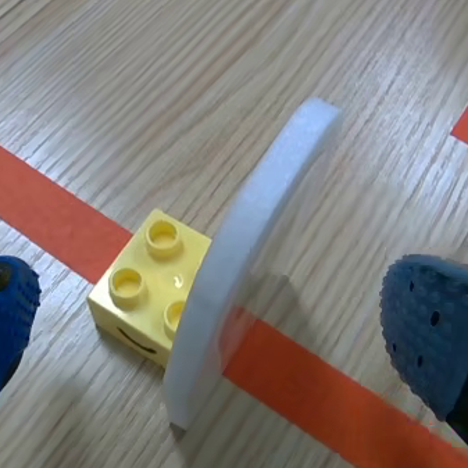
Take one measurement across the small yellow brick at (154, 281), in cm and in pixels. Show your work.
Real span ≈ 3.5 cm
Edges: (121, 340), (186, 225)
Span in the image = √((186 - 121)² + (340 - 225)²) = 132 px
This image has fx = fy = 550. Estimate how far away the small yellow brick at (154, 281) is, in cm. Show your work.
Distance = focal length × real span / span in the image = 550 × 3.5 / 132 = 14.6 cm
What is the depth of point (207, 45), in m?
0.202
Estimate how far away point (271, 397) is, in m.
0.147
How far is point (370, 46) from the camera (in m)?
0.204
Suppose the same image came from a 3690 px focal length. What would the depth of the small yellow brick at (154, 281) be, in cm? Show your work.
Distance = focal length × real span / span in the image = 3690 × 3.5 / 132 = 97.8 cm
